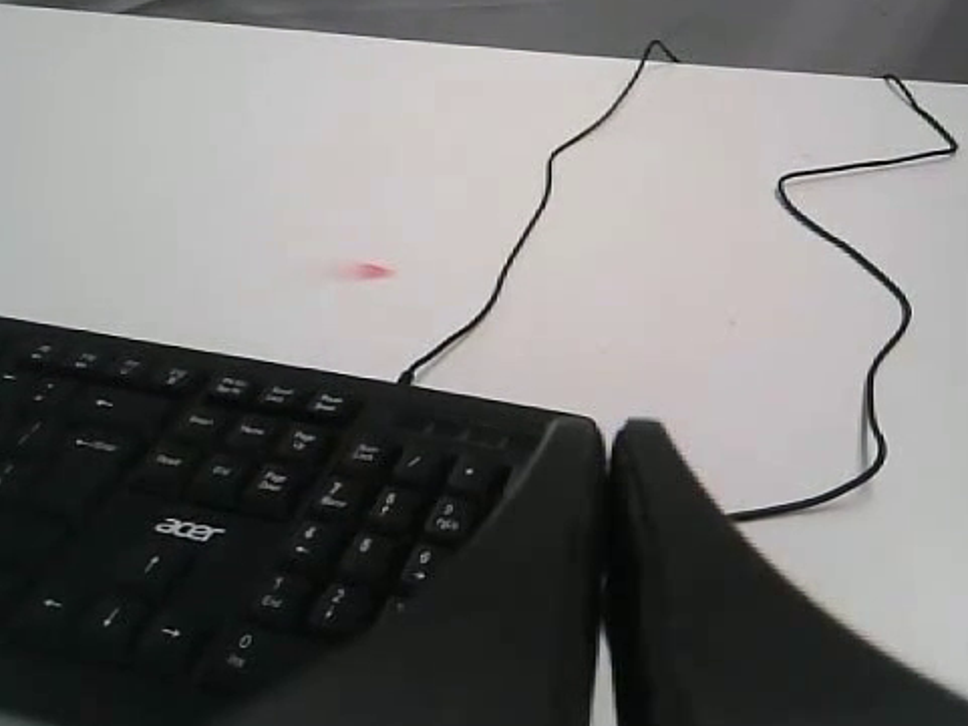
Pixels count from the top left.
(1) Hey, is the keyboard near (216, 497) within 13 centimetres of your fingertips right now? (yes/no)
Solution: No
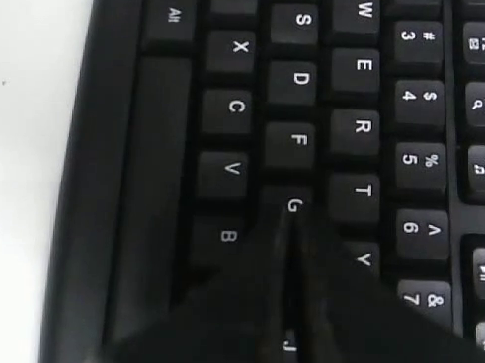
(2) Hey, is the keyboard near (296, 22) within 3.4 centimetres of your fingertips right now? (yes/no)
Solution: No
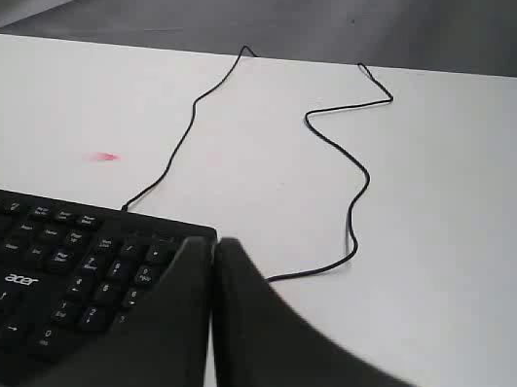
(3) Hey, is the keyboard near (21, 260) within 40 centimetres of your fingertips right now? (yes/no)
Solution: Yes
